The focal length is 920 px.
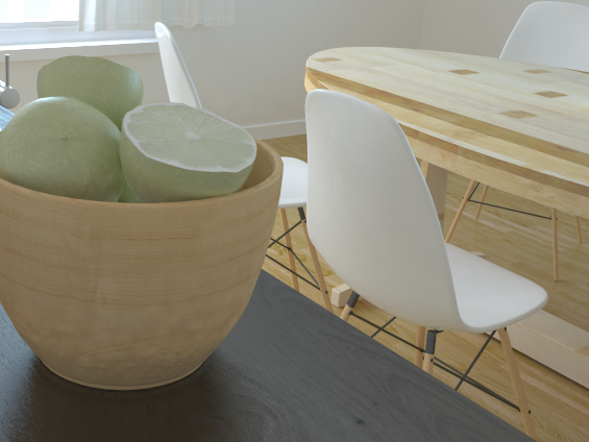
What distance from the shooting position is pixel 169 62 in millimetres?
2301

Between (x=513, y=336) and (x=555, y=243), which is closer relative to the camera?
(x=513, y=336)

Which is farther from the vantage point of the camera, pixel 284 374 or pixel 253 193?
pixel 284 374

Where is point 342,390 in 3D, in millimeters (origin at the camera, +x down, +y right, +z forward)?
(110, 31, 634)

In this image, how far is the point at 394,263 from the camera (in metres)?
1.79

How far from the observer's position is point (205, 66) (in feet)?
14.3

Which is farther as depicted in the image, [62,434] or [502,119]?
[502,119]

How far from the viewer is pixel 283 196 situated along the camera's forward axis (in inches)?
98.9

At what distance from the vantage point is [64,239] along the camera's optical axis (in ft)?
1.72

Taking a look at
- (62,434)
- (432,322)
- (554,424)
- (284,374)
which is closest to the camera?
(62,434)

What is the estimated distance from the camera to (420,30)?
5171 millimetres

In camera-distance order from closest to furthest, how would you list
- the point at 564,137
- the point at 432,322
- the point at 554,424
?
the point at 432,322 → the point at 564,137 → the point at 554,424

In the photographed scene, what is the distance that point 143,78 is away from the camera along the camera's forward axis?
416 cm

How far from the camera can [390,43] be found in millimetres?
5055

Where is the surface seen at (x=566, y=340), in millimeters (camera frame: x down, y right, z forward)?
(321, 746, 2681)

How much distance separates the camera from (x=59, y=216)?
1.71 feet

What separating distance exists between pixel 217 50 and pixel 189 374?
12.6ft

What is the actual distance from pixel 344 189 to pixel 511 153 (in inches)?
18.5

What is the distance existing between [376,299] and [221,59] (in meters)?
2.71

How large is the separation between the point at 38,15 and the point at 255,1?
110 cm

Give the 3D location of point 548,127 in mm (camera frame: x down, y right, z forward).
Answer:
(-233, 627, 2328)

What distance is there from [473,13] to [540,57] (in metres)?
1.39

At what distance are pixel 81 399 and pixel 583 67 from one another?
3215 mm
